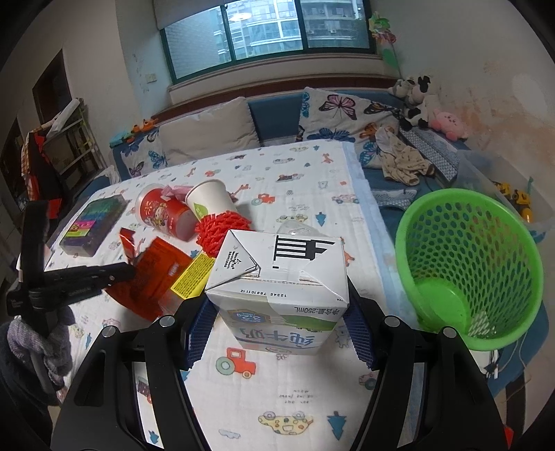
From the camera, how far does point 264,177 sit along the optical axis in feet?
1.524

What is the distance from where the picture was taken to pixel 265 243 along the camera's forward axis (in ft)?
0.355

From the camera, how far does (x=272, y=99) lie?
1.119 m

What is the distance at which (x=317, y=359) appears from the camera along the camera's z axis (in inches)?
7.21

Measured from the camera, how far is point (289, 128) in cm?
119.9

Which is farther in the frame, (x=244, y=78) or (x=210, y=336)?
(x=244, y=78)

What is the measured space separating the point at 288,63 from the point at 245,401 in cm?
206.2

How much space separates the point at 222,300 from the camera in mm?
90

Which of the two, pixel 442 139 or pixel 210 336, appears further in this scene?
pixel 442 139

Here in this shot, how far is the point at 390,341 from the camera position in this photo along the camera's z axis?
0.063m

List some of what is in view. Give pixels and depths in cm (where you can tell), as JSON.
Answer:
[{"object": "green perforated basket", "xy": [468, 263]}, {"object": "white milk carton", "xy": [277, 273], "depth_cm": 9.5}]

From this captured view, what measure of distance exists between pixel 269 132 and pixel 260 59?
1.021 m

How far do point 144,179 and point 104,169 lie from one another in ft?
4.966

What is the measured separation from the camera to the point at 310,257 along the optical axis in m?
0.101

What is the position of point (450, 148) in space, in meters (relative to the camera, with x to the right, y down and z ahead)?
(0.798, -0.350, 0.710)

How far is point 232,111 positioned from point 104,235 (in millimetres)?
967

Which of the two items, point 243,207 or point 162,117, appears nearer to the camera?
point 243,207

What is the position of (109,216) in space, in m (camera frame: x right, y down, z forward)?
(-0.455, -0.019, 0.440)
